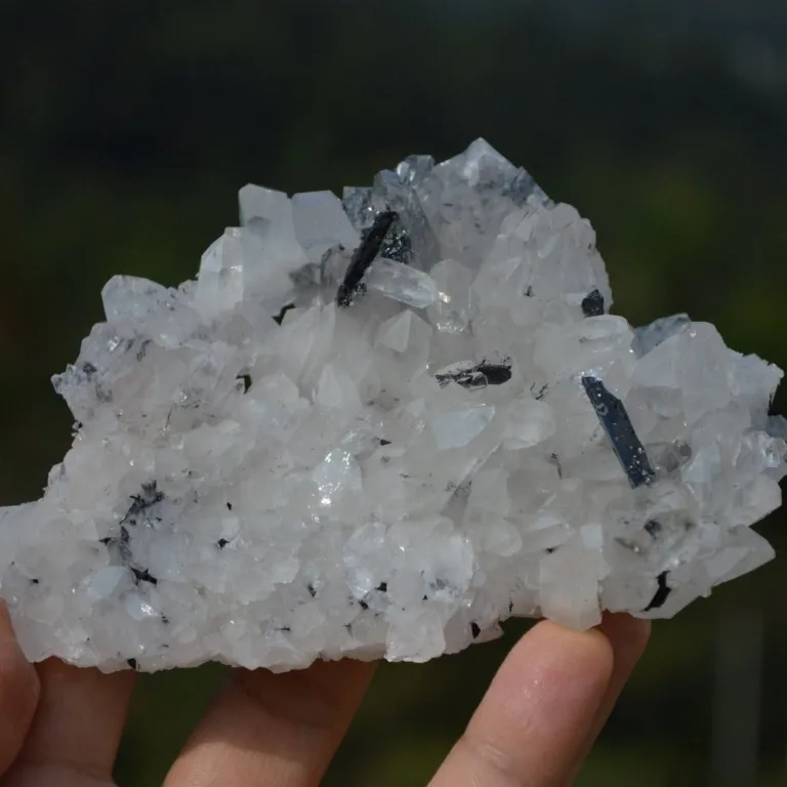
<question>what depth is the elongated black blade crystal at (x=620, y=432) at</question>
<answer>Approx. 22.5cm</answer>
<question>How far is the black mineral speck at (x=477, y=375) to the elongated black blade crystal at (x=620, y=432)?</question>
<answer>Approx. 2.5cm</answer>
<question>Say the depth of the black mineral speck at (x=477, y=375).</question>
<answer>Approx. 23.5cm</answer>
<question>What's the camera depth reading for the spot at pixel (x=320, y=465)?</question>
<answer>Approx. 23.3cm</answer>
